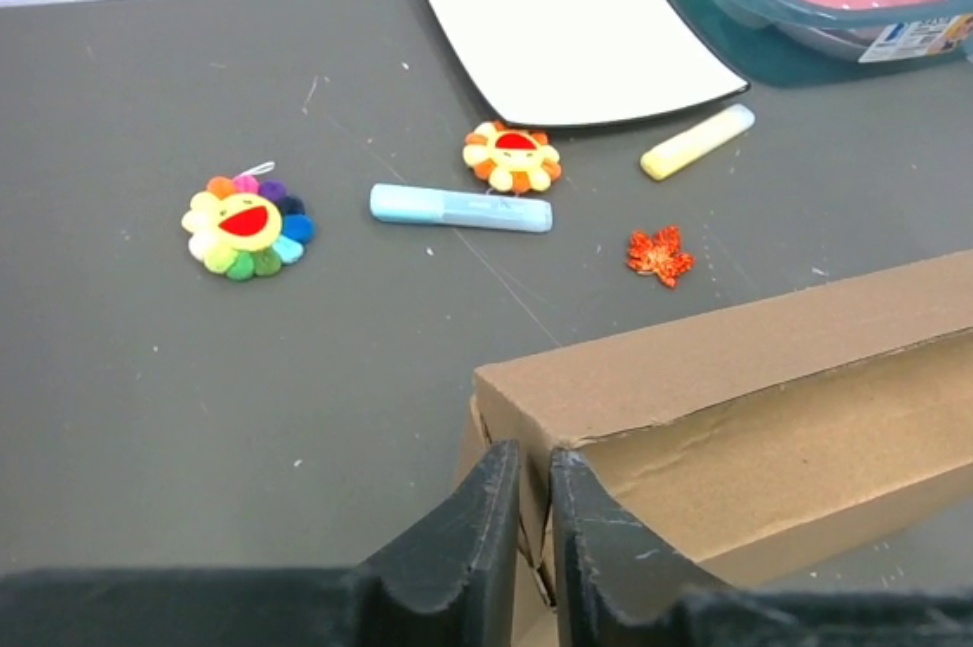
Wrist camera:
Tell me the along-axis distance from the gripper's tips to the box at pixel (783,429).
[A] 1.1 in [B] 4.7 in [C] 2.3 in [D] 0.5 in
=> A
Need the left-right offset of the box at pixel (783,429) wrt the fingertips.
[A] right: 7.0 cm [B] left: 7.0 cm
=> A
